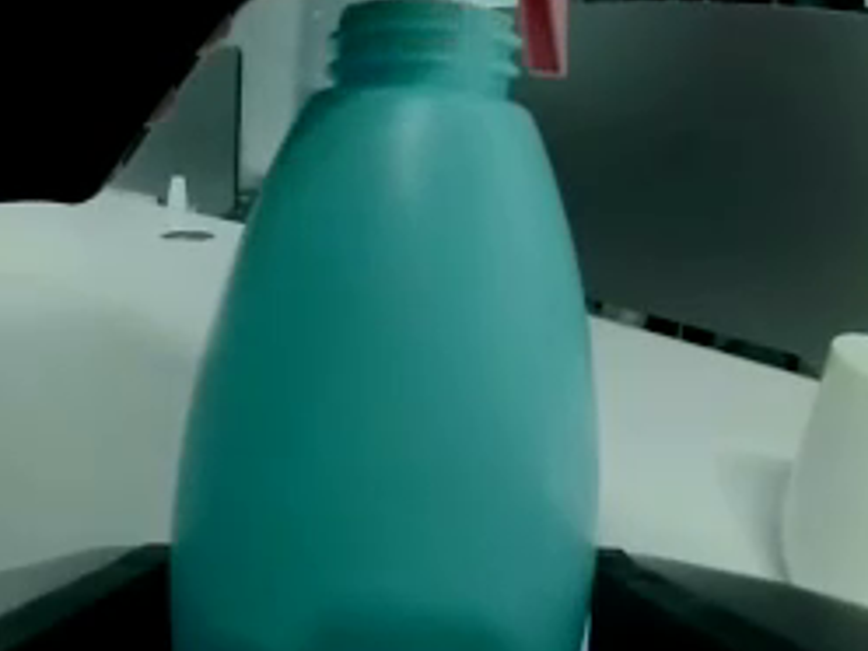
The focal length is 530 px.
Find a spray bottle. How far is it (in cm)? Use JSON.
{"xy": [383, 449], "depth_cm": 6.0}
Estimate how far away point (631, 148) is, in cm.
36.6
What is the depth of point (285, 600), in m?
0.061
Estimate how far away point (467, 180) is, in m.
0.065
